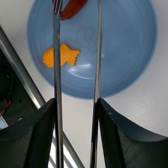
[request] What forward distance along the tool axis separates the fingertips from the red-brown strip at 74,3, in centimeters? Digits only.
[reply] 16
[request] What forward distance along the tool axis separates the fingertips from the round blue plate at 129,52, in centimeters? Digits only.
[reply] 11
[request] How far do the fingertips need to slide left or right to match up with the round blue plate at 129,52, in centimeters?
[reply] right 8
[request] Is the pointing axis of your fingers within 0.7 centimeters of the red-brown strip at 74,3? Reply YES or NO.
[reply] NO.
